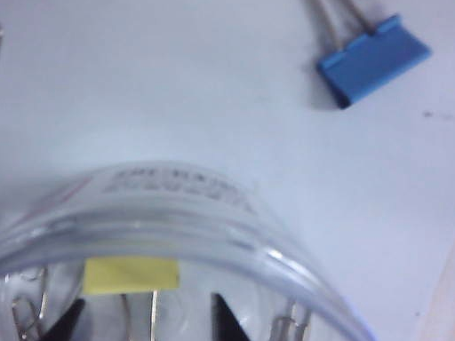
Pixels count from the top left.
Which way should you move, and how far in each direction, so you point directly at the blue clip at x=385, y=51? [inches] Needs 2.5 inches to the right and 1.9 inches up to point at the blue clip at x=385, y=51.
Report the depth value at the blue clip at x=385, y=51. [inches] Roughly 4.4 inches.
